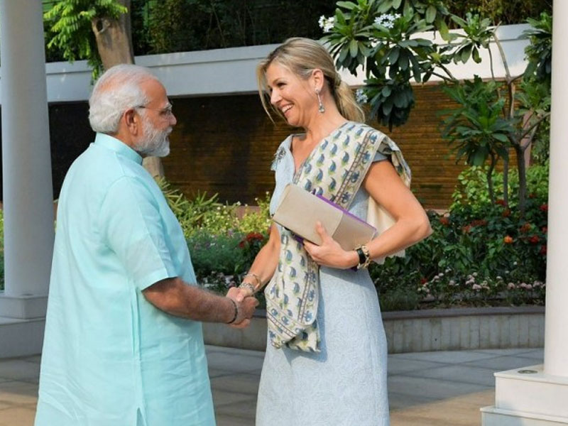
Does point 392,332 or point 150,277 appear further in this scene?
point 392,332

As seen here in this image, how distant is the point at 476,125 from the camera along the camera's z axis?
1172 cm

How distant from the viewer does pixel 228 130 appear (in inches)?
808

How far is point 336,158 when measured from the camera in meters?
3.75

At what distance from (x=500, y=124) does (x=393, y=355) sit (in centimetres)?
285

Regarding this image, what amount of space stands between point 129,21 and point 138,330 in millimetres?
17353

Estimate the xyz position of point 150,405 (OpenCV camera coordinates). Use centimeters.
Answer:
(-37, 54, 342)

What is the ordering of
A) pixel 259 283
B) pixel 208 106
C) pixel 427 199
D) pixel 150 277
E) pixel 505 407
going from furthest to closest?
pixel 208 106 → pixel 427 199 → pixel 505 407 → pixel 259 283 → pixel 150 277

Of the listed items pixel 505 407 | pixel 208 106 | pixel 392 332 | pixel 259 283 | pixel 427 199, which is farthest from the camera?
pixel 208 106

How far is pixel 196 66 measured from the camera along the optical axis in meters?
21.0

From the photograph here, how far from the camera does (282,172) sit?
3.95m

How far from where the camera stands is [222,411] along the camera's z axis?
762 cm

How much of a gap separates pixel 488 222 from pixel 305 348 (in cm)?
836

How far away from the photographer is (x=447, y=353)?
33.2ft

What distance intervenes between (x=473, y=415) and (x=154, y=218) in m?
4.59

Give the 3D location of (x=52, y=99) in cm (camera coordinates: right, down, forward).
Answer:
(-444, -217, 2333)

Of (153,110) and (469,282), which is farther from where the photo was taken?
(469,282)

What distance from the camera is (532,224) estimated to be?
11.9m

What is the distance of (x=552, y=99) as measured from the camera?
17.9ft

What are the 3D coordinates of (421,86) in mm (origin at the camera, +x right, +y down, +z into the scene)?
(1942, -1782, 17320)

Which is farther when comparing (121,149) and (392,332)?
(392,332)

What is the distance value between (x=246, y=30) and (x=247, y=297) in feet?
62.4

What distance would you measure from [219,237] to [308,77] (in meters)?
11.5
